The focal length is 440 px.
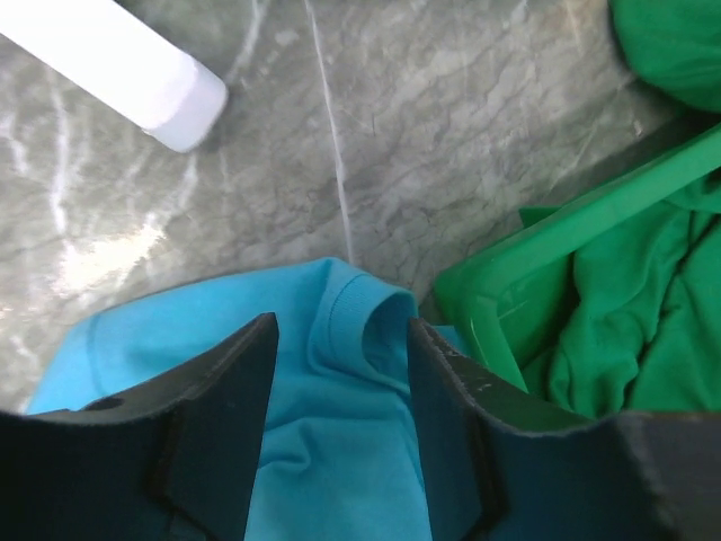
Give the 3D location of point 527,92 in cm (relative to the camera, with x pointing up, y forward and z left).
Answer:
(8.3, 20.1, -7.7)

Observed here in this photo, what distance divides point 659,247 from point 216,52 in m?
0.218

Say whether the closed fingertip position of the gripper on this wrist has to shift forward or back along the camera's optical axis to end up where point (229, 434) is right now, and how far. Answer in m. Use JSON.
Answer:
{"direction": "back", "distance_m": 0.055}

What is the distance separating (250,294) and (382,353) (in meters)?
0.055

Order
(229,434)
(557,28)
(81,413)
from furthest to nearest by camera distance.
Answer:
1. (557,28)
2. (229,434)
3. (81,413)

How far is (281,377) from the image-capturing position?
0.161 meters

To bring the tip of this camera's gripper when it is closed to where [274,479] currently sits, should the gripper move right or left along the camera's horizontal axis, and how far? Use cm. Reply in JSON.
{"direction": "left", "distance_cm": 2.2}

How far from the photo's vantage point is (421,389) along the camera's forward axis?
0.364ft

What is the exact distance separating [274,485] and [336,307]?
64 millimetres

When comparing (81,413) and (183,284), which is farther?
(183,284)

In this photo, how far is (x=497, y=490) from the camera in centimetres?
5.7

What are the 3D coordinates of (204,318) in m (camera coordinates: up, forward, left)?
(-0.016, 0.160, 0.056)

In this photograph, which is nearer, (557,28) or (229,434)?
(229,434)

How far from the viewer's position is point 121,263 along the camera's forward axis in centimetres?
16.7

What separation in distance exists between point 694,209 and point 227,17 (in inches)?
8.66

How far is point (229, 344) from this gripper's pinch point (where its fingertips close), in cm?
4.5

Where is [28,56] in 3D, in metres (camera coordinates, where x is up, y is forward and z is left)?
(0.076, 0.153, 0.116)

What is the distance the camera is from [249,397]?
4.35 inches

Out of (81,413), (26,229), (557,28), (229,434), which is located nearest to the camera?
(81,413)

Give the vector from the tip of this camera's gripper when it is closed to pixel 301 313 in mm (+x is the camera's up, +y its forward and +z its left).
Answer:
(2, 21, 16)

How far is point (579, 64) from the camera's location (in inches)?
8.10

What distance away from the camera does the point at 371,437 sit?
0.510ft

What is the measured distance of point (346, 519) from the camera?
145 mm

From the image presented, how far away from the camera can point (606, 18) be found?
8.12 inches

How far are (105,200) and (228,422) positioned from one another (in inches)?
4.49

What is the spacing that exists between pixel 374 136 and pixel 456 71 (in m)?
0.048
